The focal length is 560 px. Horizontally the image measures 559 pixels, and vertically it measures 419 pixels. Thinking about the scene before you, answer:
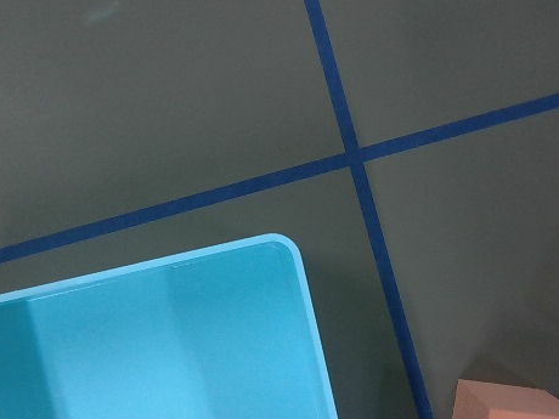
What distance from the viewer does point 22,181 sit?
376 mm

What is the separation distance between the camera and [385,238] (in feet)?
1.236

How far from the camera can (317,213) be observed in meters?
0.375

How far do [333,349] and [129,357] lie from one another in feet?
0.444

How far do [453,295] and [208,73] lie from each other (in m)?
0.221

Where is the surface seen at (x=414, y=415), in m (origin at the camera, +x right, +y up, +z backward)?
(0.091, -0.139, -0.374)

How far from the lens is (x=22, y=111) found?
0.377 metres

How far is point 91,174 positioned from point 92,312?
9.2cm

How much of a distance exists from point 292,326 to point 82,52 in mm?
228

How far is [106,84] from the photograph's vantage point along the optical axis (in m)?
0.376

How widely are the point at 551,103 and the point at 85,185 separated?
1.043 feet

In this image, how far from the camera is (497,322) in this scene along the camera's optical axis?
37.6 centimetres

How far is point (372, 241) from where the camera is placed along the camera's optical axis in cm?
37.6

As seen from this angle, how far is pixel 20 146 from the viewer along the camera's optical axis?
1.235 feet

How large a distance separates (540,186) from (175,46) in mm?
262

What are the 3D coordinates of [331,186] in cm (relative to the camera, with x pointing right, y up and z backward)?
(3.4, 1.5, -37.6)

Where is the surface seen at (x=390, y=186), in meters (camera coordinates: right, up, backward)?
(0.075, 0.015, -0.378)

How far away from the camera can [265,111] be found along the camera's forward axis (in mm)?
376
